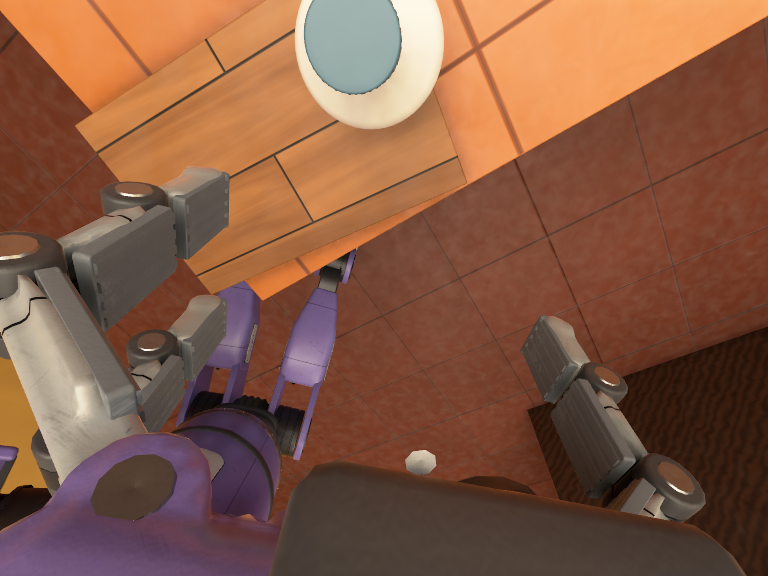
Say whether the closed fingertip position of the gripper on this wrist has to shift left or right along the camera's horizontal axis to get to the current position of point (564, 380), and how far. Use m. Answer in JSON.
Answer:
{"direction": "right", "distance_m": 0.065}

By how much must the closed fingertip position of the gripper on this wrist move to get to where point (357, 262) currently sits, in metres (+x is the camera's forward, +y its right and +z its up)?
(1.314, -0.105, 0.105)

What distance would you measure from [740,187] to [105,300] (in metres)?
1.763

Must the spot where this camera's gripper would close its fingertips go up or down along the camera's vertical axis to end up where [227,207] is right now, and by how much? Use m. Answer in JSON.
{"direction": "up", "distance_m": 0.033}

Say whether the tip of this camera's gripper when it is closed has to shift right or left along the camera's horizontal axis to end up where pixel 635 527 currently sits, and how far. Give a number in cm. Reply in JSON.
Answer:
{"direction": "right", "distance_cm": 1.7}

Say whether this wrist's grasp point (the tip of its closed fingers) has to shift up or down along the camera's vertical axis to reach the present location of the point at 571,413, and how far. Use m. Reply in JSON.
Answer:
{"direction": "down", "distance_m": 0.037}

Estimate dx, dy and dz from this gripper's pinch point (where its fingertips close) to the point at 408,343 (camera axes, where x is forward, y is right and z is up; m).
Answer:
(1.509, 0.110, -0.244)

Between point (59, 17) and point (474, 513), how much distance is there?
51.6 centimetres

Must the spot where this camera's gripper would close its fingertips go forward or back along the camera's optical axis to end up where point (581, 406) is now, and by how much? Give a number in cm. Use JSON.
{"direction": "back", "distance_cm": 3.6}

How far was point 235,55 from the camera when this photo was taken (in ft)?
1.105

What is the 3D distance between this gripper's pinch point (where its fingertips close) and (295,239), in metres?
0.297

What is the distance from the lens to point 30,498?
362 millimetres

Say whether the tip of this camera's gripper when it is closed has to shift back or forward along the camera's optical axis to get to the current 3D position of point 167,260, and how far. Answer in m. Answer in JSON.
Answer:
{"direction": "back", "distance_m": 0.053}

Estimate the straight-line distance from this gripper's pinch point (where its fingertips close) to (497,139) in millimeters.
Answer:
298

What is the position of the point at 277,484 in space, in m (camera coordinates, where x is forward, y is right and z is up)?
(0.680, -0.195, -0.360)

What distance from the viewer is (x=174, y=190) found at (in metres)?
0.105

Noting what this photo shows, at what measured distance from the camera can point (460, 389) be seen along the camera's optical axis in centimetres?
179.3

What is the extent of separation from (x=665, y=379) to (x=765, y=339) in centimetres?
39.2

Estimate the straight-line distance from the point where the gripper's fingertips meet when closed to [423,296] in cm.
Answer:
139.0

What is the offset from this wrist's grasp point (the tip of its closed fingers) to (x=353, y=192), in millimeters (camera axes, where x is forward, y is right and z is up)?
(242, -33, 106)
